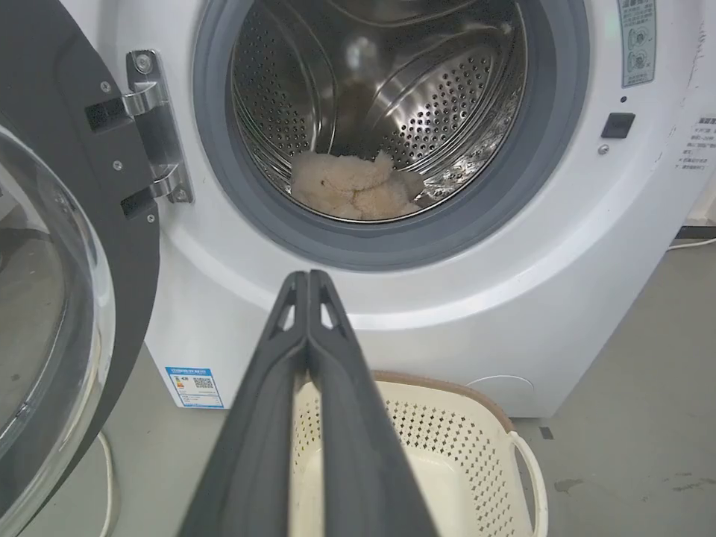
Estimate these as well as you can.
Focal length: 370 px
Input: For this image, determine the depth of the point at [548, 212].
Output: 39.0 cm
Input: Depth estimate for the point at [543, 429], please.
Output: 62.9 cm
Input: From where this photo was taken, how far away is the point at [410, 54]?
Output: 61.4 cm
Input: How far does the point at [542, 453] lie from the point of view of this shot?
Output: 59.8 cm
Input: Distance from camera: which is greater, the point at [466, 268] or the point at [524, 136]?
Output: The point at [466, 268]
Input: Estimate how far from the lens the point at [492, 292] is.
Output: 44.7 cm
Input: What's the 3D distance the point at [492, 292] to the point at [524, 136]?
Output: 17.7 cm
